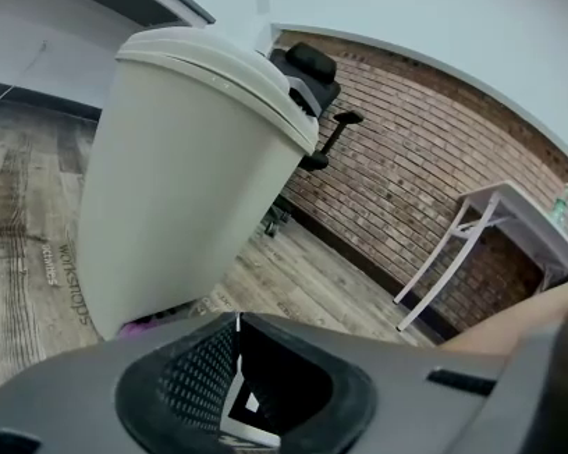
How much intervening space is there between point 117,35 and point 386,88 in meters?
1.813

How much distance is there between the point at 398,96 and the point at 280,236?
4.045ft

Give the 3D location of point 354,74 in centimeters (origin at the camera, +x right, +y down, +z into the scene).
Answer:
(56.5, -110.0, 134.8)

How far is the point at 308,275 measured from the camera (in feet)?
2.881

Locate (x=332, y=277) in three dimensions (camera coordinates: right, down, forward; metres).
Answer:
(0.226, 0.235, 0.989)

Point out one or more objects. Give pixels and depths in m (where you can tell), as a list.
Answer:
- office chair (309,87)
- bin (190,190): 0.156 m

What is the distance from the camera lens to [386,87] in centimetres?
127.1

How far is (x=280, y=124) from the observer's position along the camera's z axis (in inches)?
6.30

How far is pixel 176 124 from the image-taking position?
131 mm

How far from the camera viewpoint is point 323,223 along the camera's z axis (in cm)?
150.7

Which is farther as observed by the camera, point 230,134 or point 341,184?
point 341,184

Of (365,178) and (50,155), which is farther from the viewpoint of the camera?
(365,178)

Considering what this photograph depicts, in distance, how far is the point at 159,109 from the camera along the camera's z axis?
0.128m

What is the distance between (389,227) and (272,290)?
1018mm

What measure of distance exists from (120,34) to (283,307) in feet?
5.678

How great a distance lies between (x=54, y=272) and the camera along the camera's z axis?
0.229 meters

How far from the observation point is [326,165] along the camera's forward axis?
3.189 feet

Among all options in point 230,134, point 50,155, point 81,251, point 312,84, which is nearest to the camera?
point 230,134
